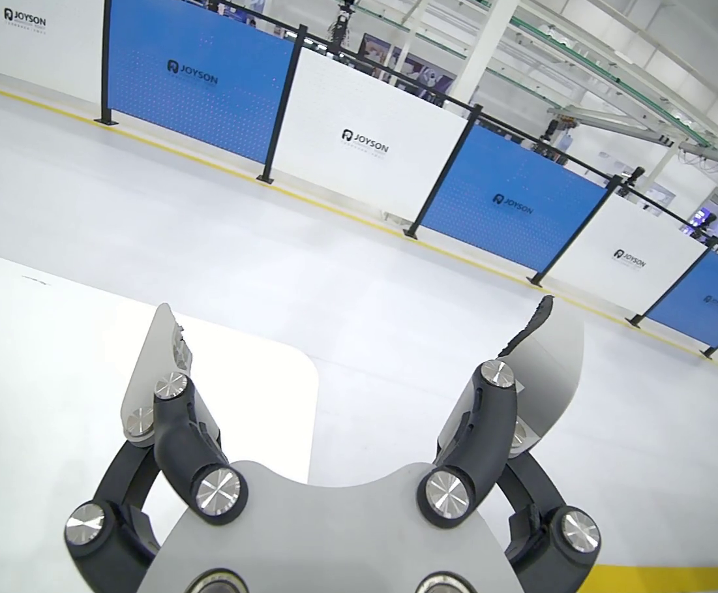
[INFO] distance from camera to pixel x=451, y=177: 2.383 metres.
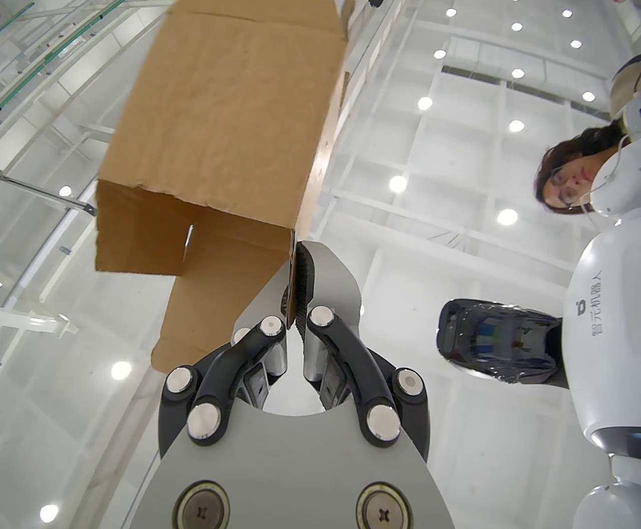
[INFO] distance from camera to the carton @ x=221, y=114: 0.108 metres.
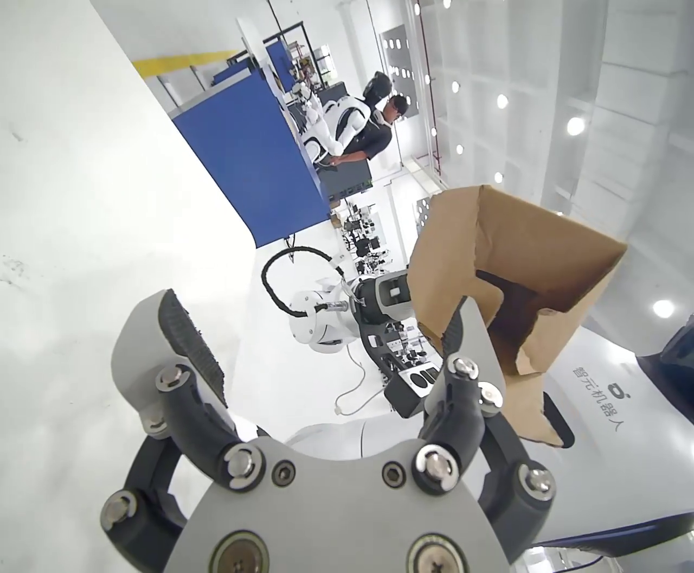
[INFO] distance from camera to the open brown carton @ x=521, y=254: 0.131 metres.
